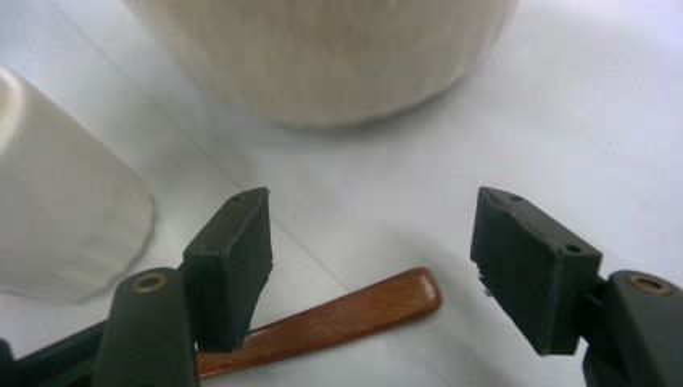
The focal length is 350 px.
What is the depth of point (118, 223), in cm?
13.1
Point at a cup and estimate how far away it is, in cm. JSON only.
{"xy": [65, 200], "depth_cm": 10.9}
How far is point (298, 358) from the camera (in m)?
0.119
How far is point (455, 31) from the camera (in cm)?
11.7
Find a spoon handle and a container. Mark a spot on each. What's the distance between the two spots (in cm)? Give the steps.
Spoon handle: pixel (339, 318), depth ≈ 11.7 cm
Container: pixel (331, 55), depth ≈ 10.9 cm
Gap across the image ≈ 8.5 cm
Depth gap = 11.7 − 10.9 = 0.8 cm
Straight-line distance = √(gap across the image² + depth gap²) = √(8.5² + 0.8²) = 8.5 cm
